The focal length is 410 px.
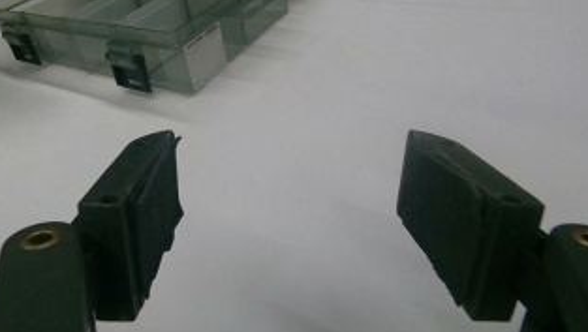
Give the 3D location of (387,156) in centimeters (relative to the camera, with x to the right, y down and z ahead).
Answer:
(4.2, -0.4, 19.1)

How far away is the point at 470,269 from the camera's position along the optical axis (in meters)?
0.079

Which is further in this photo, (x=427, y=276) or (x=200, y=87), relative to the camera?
(x=200, y=87)

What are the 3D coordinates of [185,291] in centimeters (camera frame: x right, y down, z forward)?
(-4.0, 4.6, 14.9)

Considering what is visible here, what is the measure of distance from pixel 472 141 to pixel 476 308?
0.128 metres

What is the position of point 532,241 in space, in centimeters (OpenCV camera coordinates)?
(4.1, 1.3, 7.4)

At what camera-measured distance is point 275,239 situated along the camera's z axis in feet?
0.534

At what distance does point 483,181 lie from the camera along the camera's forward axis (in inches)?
3.10

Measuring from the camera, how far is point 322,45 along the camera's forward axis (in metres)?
0.270

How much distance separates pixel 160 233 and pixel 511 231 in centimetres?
6.5

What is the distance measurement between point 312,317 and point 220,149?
98 millimetres

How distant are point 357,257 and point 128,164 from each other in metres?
0.100

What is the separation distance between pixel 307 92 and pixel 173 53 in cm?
7.8

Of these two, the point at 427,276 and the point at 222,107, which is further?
the point at 222,107

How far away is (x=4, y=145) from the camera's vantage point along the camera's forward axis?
0.224 metres

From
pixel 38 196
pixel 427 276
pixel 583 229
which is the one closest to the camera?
pixel 583 229

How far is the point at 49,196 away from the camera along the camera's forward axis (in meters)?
0.190

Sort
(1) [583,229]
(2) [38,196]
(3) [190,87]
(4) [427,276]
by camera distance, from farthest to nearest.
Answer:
(3) [190,87] > (2) [38,196] > (4) [427,276] > (1) [583,229]

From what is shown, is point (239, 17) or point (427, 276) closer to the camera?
point (427, 276)

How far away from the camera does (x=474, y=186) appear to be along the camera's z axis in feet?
0.255

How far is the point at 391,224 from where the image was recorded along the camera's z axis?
0.164 metres

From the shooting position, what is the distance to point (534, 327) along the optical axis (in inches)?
2.80

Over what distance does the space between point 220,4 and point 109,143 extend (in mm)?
102
